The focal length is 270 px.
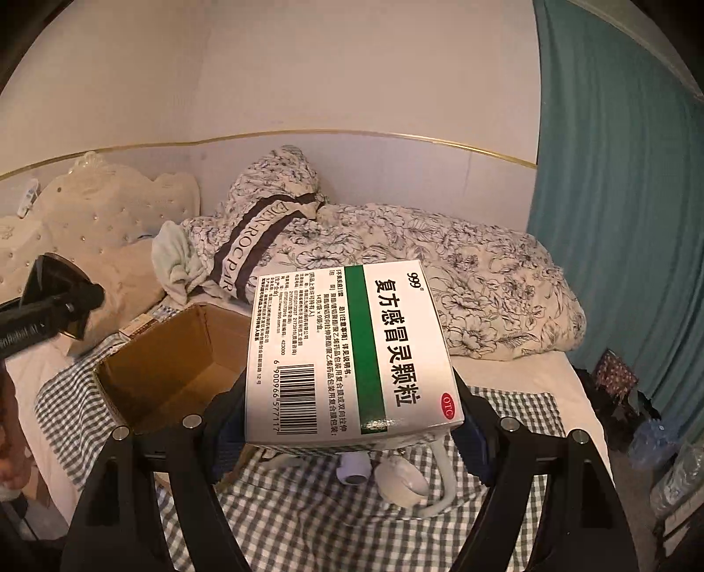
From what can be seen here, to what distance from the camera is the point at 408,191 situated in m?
1.197

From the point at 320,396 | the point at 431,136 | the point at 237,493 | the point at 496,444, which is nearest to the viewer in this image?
the point at 496,444

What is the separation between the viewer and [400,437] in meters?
0.081

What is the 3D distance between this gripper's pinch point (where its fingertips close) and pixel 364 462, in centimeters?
28.7

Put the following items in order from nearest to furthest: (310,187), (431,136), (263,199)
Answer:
(263,199) < (310,187) < (431,136)

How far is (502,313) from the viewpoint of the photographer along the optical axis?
601mm

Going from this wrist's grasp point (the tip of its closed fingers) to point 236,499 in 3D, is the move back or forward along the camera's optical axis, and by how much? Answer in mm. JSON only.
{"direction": "forward", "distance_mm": 144}

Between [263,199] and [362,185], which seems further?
[362,185]

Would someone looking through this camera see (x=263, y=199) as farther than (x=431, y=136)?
No

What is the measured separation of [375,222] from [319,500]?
0.699 m

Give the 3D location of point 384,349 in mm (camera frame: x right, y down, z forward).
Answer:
(12, 19, 97)

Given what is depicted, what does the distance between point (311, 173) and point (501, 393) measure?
99.8cm

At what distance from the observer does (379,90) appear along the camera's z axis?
3.395ft

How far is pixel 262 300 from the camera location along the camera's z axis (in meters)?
0.113

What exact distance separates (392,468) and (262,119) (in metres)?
1.661

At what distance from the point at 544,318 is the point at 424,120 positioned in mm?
996

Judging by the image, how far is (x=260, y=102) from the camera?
47.91 inches

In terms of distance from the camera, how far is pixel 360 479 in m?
0.322

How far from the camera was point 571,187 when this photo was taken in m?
0.929

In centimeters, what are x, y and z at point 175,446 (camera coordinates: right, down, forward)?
(-5.1, 4.4, 5.7)

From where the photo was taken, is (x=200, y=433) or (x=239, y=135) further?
(x=239, y=135)

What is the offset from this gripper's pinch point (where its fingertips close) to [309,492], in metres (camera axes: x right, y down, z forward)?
(-0.059, 0.238, 0.175)

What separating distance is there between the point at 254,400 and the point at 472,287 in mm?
673

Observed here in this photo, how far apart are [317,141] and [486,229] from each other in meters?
0.936

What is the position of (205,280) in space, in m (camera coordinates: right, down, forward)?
(-0.453, -0.047, 0.756)

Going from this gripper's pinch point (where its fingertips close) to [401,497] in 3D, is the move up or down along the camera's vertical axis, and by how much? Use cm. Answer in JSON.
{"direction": "down", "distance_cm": 21.8}

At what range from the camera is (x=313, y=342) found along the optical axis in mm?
100
